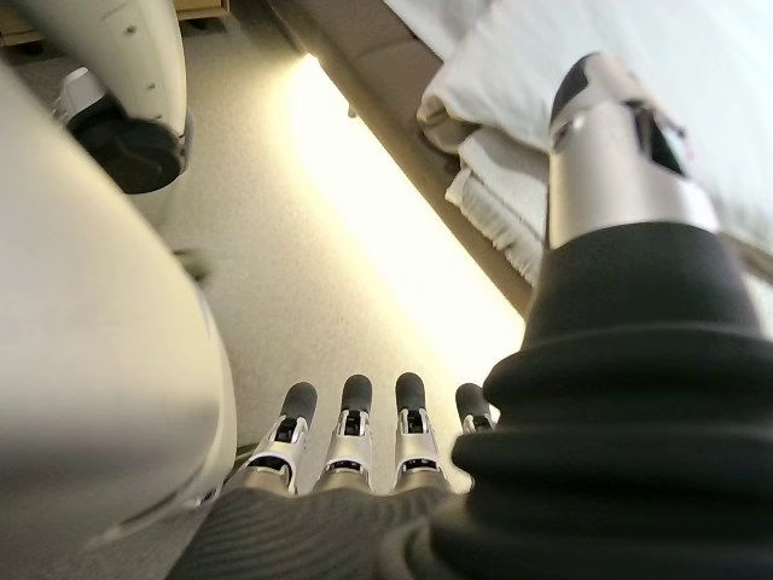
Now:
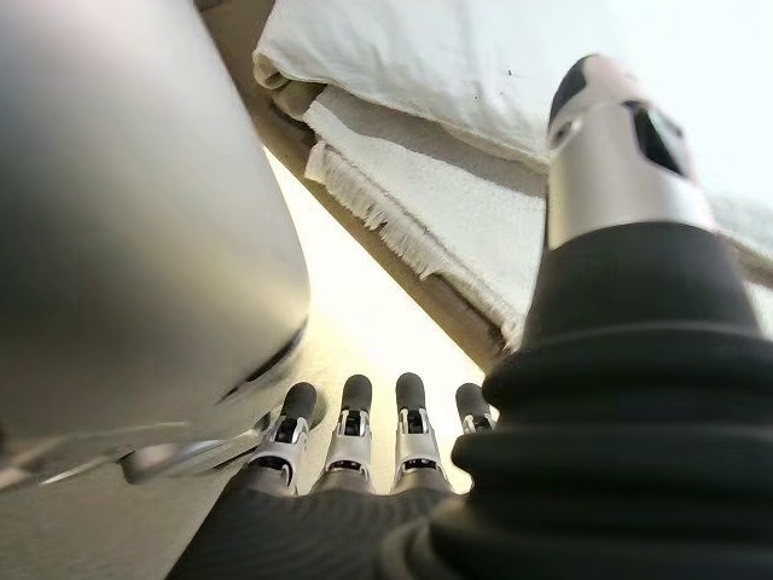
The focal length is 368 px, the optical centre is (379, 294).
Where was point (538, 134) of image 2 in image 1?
hidden
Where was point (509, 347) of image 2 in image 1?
hidden
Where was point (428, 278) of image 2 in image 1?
hidden
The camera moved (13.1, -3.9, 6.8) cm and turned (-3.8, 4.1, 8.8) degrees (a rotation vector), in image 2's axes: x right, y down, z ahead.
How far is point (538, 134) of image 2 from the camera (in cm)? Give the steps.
Match in image 1: hidden, so can't triangulate
Depth by eye ~ 37.2 cm
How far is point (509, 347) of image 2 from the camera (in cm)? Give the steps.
Match in image 1: hidden, so can't triangulate
Depth by eye ~ 46.9 cm
